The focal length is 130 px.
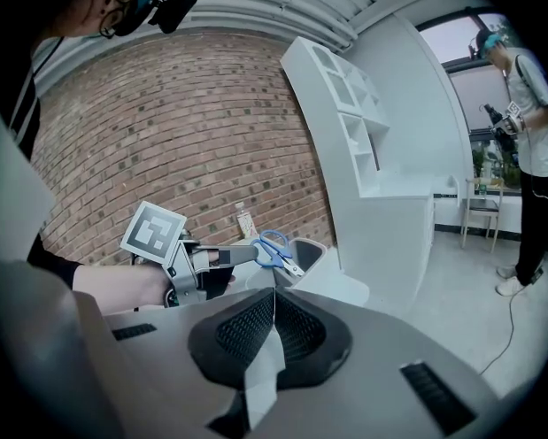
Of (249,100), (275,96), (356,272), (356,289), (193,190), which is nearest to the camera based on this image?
(356,289)

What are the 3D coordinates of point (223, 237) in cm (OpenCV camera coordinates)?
(-26.4, 9.5, 67.3)

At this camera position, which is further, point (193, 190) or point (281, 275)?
point (193, 190)

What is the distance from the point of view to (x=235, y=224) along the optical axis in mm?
698

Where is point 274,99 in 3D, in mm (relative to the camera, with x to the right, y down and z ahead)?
(5, -822, 740)

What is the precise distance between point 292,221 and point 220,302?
79.2 centimetres

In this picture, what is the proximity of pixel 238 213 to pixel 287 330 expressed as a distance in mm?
586

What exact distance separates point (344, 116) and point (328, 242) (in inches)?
34.86

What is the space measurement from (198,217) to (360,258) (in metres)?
1.03

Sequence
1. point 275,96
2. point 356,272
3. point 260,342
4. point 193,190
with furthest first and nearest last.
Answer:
point 356,272
point 275,96
point 193,190
point 260,342

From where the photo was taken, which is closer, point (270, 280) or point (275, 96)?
point (270, 280)

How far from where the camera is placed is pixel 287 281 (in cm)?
19.6

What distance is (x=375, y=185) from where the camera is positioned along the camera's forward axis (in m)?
0.77

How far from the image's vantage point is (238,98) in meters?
0.64

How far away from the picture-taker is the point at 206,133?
592mm

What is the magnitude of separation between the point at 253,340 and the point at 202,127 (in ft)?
2.76

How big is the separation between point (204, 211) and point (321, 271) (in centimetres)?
61.9

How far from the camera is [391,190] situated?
1.950 ft

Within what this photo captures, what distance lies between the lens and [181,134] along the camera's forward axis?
21.09 inches

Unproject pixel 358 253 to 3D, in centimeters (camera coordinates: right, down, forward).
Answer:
(58.3, 23.5, 82.3)

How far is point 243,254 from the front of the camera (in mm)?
206

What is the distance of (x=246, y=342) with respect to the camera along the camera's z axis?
0.220 feet

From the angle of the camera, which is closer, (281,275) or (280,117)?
(281,275)
